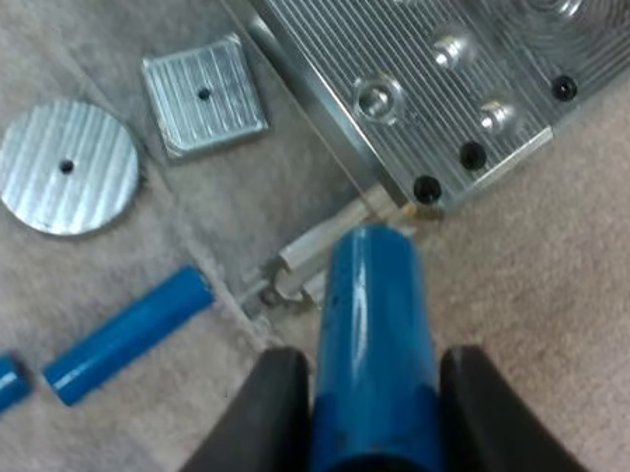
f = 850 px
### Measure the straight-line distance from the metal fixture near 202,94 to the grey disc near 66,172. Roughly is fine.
6 centimetres

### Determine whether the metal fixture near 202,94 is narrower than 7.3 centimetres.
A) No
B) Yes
B) Yes

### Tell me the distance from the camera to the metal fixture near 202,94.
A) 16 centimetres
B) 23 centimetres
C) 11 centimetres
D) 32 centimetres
D) 32 centimetres

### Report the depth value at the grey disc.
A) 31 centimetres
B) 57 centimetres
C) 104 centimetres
A) 31 centimetres

